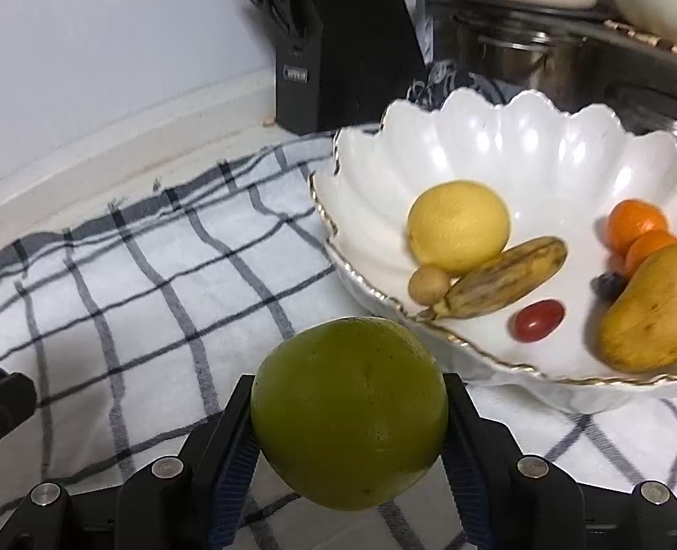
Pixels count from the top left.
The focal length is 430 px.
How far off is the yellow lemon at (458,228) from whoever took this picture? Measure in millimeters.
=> 224 millimeters
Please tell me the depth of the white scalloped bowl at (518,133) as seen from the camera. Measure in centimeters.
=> 32.0 centimeters
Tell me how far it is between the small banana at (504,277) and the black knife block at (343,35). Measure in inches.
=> 11.2 inches
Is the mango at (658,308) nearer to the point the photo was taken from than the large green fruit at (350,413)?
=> no
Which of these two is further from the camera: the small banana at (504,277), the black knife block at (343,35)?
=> the black knife block
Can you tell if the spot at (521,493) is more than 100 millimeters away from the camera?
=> no
